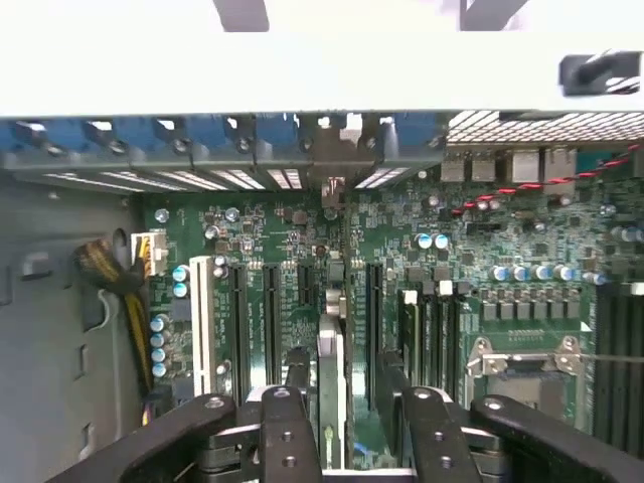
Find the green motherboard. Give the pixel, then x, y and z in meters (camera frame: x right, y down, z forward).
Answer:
[262,262], at (-0.035, 0.009, 0.236)

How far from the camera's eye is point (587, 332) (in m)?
0.243

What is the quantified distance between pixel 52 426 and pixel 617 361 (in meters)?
0.306

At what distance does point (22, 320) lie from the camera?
0.472ft

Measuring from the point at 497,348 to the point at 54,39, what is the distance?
0.253 meters

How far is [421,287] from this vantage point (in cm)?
22.5

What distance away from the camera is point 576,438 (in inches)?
3.29

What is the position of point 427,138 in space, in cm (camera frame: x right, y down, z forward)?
(3.3, -3.3, 12.2)

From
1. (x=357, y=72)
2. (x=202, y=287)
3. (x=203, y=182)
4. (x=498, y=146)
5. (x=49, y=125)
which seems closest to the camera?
(x=357, y=72)

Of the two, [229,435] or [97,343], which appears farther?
[97,343]

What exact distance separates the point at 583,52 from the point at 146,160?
122 mm

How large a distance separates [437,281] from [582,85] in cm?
15.6

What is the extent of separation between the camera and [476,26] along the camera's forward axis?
0.804 feet

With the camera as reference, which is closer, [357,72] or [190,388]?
[357,72]

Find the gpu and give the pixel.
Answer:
(330, 368)

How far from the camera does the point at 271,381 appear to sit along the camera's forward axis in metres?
0.237

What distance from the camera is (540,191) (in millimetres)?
211

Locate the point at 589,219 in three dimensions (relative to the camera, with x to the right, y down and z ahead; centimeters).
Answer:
(16.4, -1.6, 24.0)

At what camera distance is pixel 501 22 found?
0.792ft
